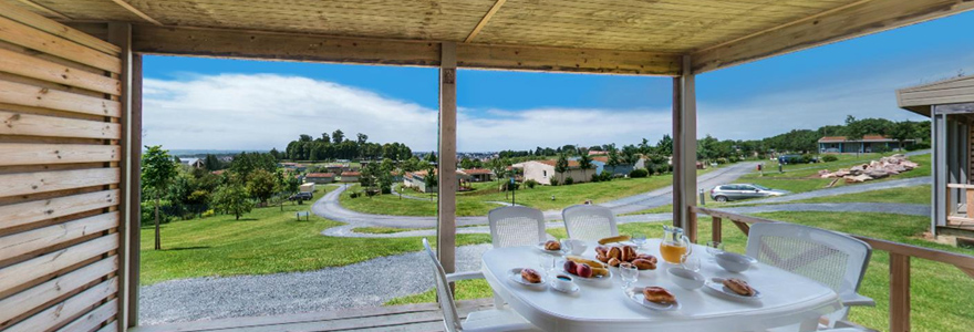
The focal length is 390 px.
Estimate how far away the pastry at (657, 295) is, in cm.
140.8
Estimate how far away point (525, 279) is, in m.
1.738
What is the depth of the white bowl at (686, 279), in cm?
166.0
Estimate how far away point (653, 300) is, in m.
1.446
